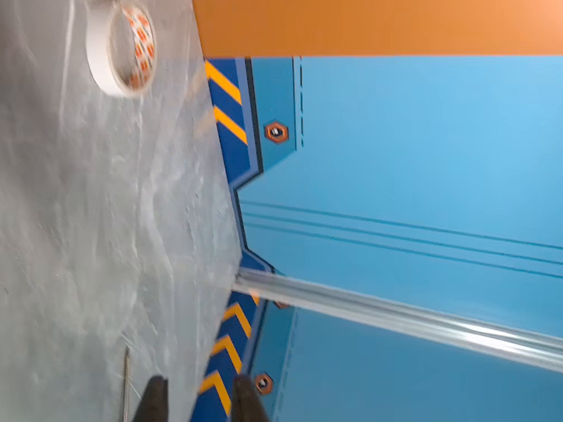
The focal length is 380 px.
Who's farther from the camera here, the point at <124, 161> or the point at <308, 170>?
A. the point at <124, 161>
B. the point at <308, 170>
B. the point at <308, 170>
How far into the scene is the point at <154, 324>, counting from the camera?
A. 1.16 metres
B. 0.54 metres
B. 0.54 metres
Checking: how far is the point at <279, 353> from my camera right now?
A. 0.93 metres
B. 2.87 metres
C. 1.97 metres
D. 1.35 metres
A. 0.93 metres
